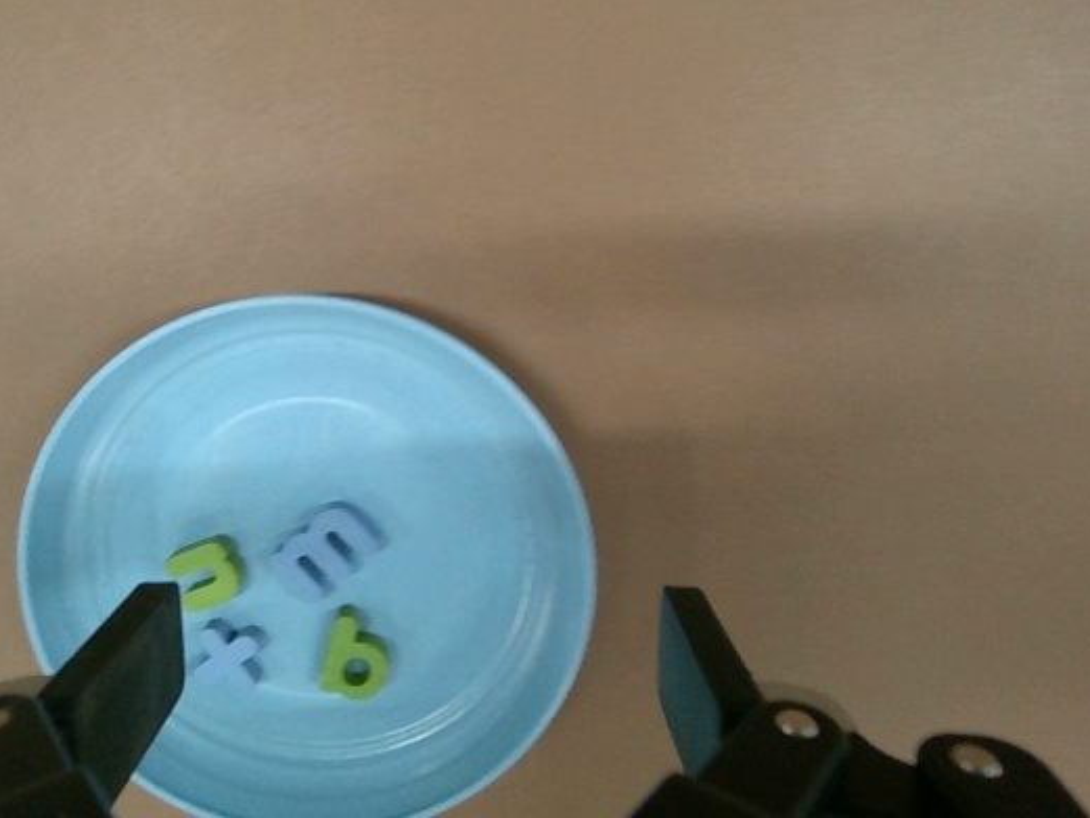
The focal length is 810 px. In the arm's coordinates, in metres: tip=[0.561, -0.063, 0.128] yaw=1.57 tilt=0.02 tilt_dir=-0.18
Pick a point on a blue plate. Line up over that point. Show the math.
Blue plate: pixel (262, 419)
Where the gripper would land: (444, 457)
Gap right in the picture ≈ -0.065 m
Gap up in the picture ≈ 0.015 m
Picture right, in the arm's axes = (cos(yaw), sin(yaw)) = (cos(1.57), sin(1.57)) = (0.001, 1.000)
Picture up, in the arm's axes = (-sin(yaw), cos(yaw)) = (-1.000, 0.001)
Move = gap right × picture right + gap up × picture up = -0.065 × (0.001, 1.000) + 0.015 × (-1.000, 0.001) = (-0.015, -0.065) m
Target = tip + move = (0.561, -0.063) + (-0.015, -0.065) = (0.546, -0.128) m
Distance to move = √((-0.015)² + (-0.065)²) = 0.067 m
Lined up before the move (within 0.02 m)? 0.067 ≥ 0.02, so no
